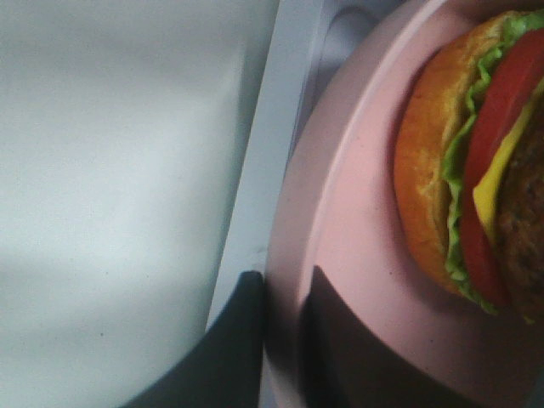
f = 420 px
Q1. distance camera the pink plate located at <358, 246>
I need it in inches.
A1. 5.3

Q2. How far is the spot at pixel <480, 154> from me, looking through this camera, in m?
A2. 0.117

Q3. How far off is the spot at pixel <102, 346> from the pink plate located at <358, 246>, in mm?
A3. 108

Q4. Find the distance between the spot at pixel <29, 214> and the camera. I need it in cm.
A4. 14.6

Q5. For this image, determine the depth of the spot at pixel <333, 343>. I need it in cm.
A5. 7.8

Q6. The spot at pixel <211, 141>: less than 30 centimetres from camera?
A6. Yes

